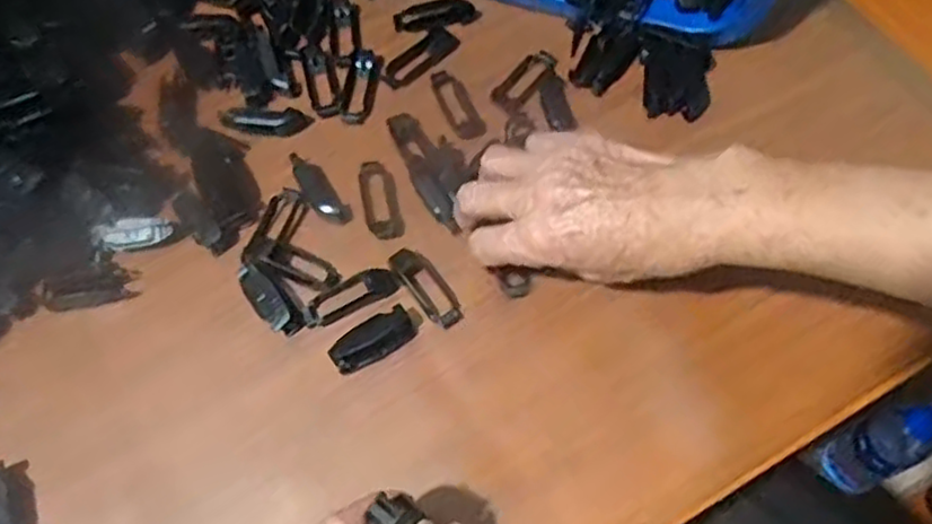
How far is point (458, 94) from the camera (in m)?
0.513
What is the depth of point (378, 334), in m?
0.422
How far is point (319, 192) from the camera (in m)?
0.478
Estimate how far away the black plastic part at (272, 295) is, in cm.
44.6
